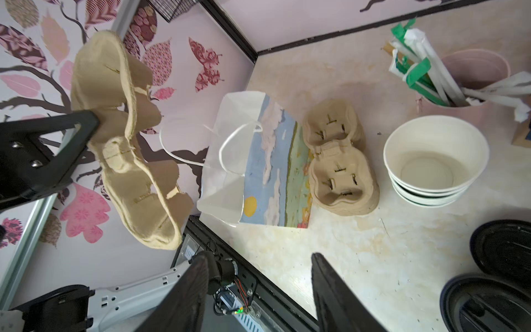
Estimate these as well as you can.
### does the gripper's pointing line pass within 4 cm of the bag at (255, 186)
Return a boolean.
false

### Quick check: fingertips to the bag at (255, 186), along the approach axis, how far? Answer in centimetres. Digits only.
19.0

